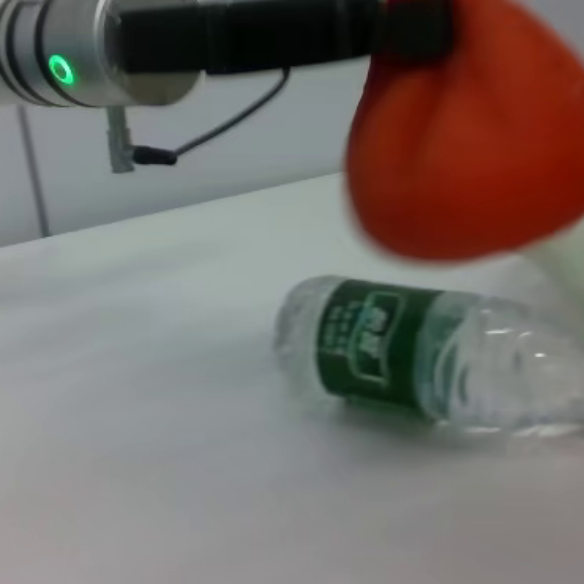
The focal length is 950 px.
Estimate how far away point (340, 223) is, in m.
0.768
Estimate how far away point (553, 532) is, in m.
0.363
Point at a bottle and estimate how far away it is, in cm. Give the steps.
Position in the image: (469, 362)
Opposite edges: (457, 425), (482, 297)
Apparent span = sqrt((482 - 457)^2 + (425 - 297)^2) = 130 px
Actual span: about 5.9 cm
Depth = focal length * actual span / apparent span = 950 * 5.9 / 130 = 43.1 cm
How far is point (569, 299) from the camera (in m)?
0.488
